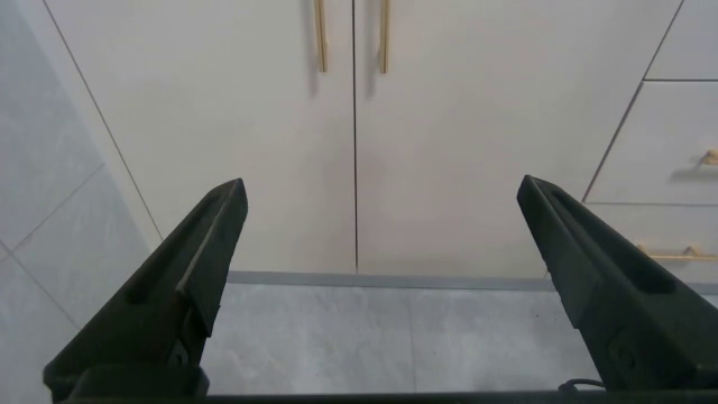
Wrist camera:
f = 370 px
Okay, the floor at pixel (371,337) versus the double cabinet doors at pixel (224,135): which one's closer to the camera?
double cabinet doors

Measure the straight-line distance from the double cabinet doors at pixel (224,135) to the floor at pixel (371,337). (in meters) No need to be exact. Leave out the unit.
0.50

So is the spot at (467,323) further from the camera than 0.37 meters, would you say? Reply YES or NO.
YES

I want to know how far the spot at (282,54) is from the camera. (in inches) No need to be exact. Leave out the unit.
19

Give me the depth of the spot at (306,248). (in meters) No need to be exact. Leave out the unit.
0.73

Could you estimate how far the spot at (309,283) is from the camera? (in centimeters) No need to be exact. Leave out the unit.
88

